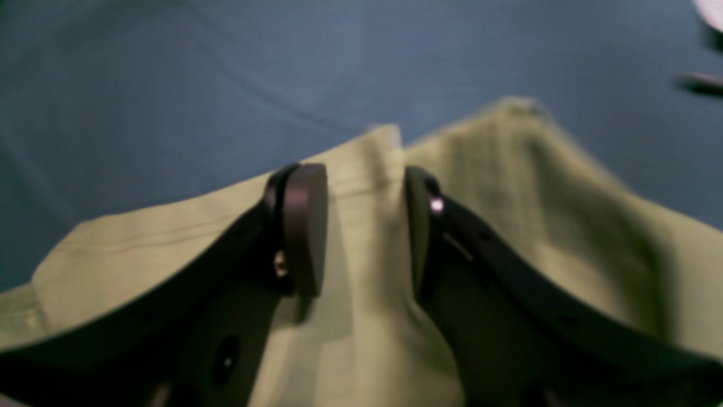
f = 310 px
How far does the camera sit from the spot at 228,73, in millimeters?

154

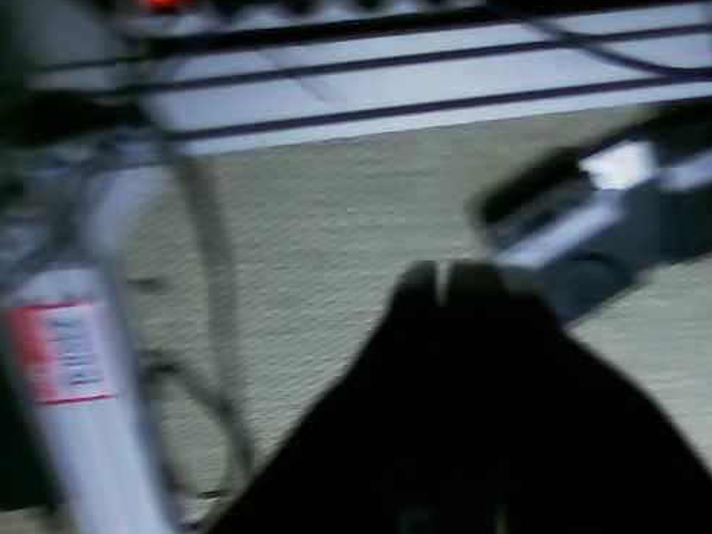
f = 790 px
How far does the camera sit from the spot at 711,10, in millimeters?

467

